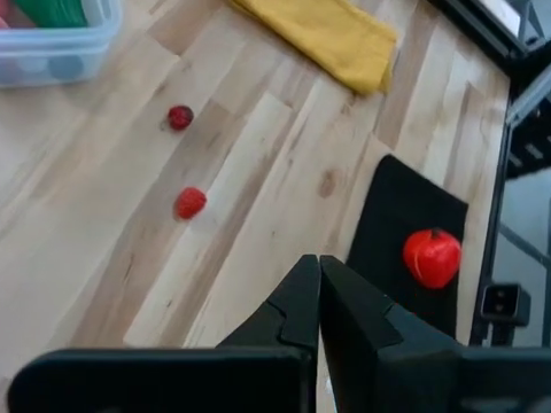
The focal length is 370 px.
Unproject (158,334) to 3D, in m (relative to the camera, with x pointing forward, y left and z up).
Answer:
(0.298, 0.092, -0.102)

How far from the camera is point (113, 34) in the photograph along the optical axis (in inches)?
10.29

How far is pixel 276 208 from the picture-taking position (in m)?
0.37

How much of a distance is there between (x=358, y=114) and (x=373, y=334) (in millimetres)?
429

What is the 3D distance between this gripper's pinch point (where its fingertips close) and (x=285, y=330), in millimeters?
49

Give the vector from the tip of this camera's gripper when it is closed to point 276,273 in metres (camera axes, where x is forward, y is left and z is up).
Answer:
(0.246, 0.014, -0.044)

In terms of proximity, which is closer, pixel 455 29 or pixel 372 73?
pixel 372 73

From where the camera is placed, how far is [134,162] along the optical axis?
32.6 centimetres

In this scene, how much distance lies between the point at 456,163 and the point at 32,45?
1.630 feet

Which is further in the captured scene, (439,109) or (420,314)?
(439,109)

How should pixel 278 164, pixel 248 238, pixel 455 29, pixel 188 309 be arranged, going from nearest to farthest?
pixel 188 309 → pixel 248 238 → pixel 278 164 → pixel 455 29

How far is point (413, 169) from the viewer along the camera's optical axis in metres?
0.48

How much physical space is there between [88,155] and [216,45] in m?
0.18

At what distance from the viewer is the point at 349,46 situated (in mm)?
469

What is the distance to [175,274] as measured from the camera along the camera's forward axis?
0.32 m

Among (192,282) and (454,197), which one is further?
(454,197)

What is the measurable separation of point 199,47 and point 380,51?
24.1 cm

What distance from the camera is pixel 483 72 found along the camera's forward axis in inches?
24.31

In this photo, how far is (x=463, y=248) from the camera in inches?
18.72

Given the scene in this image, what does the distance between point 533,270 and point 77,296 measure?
2341 millimetres

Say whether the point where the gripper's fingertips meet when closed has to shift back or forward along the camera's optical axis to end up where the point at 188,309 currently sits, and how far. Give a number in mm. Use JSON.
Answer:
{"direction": "forward", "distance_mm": 204}

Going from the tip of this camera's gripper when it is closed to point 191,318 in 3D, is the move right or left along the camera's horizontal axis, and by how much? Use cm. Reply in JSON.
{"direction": "left", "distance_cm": 8.4}

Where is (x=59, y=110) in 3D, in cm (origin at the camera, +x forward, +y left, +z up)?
(31.1, 17.7, 7.9)

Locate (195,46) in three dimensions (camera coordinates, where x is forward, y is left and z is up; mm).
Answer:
(383, 81, 163)

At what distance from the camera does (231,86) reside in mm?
389

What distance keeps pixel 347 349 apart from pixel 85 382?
0.170ft

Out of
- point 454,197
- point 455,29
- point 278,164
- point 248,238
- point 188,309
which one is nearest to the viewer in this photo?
point 188,309
